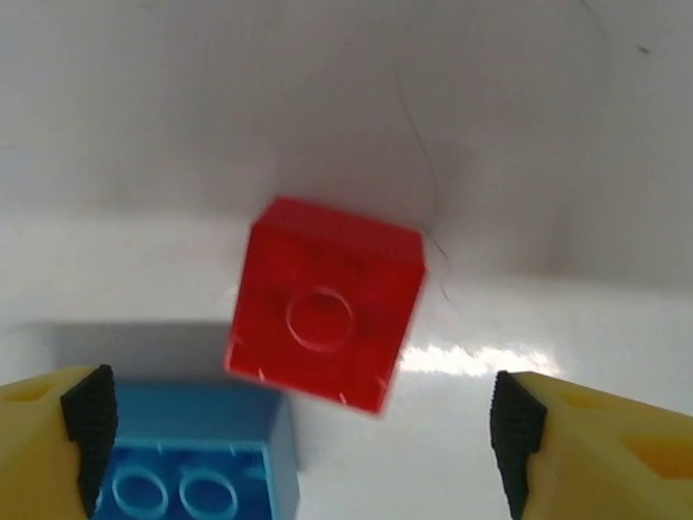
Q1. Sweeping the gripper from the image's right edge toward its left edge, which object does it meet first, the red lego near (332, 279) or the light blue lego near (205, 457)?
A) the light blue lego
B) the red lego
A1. B) the red lego

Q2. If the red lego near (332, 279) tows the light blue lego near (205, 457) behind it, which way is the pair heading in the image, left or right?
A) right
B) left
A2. A) right

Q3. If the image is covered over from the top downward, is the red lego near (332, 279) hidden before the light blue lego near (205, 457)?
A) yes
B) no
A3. A) yes

